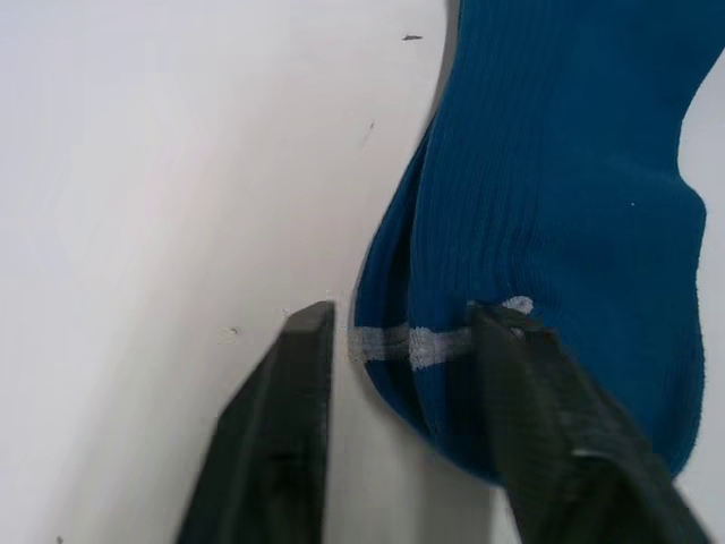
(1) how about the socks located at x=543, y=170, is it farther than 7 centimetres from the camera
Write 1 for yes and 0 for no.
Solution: 1
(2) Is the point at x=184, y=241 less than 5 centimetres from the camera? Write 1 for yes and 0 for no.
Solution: 0
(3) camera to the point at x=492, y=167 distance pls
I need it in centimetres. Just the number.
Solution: 11.2
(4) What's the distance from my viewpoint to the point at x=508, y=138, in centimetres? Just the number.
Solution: 11.6
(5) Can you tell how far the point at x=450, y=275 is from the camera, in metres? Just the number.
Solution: 0.101
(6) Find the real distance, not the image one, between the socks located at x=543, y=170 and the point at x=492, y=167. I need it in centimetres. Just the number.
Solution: 1.4
